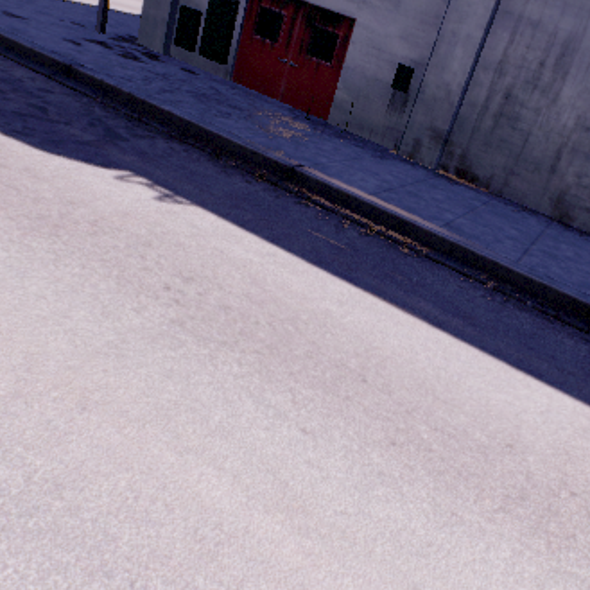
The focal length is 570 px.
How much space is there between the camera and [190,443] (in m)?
3.73

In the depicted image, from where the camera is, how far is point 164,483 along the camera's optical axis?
341cm

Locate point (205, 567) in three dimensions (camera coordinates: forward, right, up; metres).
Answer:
(3.01, -0.42, -1.35)

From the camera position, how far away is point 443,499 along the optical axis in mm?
3798

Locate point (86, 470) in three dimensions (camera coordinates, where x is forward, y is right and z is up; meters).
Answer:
(3.38, -1.11, -0.95)

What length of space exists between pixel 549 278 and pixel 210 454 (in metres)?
5.84

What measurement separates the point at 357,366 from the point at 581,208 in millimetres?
8542

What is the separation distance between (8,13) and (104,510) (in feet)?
47.2

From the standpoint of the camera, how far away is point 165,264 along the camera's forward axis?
5.73 m

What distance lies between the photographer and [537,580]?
11.1ft

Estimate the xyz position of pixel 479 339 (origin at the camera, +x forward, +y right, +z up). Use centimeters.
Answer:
(606, 204, -48)

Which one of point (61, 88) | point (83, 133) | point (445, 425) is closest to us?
point (445, 425)

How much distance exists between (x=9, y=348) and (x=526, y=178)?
10.5 meters

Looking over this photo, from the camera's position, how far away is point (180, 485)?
343 centimetres

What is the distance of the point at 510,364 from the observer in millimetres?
5727

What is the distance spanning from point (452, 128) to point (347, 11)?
3.62 meters

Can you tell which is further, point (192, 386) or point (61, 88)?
point (61, 88)

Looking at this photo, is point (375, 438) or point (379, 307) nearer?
point (375, 438)

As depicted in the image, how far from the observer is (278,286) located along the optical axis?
5.95 m

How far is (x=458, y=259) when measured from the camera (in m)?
8.02

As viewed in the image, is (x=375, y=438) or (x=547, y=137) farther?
(x=547, y=137)

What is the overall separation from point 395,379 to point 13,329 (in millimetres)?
2929

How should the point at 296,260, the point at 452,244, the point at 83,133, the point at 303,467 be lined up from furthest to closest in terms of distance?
the point at 83,133, the point at 452,244, the point at 296,260, the point at 303,467
